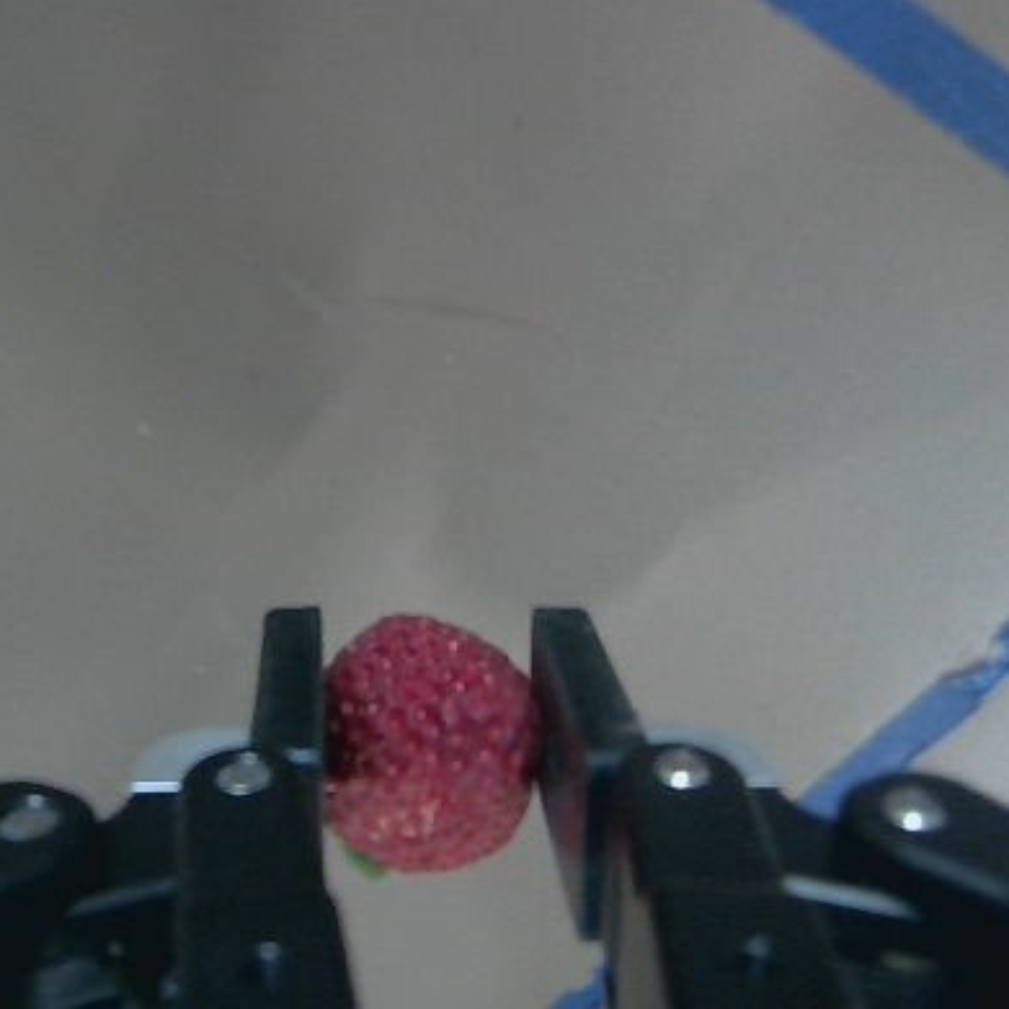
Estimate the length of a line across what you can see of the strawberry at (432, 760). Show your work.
Real size ≈ 2.9 cm
Edge pixels: (432, 620), (432, 870)
Apparent size = 870 − 620 = 250 px
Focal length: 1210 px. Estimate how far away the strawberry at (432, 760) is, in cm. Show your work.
Depth = focal length × real size / apparent size = 1210 × 2.9 / 250 = 14.0 cm
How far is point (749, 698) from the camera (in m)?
0.200
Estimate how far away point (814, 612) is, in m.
0.190
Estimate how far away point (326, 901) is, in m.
0.087
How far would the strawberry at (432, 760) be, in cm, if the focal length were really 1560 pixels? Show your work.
Depth = focal length × real size / apparent size = 1560 × 2.9 / 250 = 18.1 cm
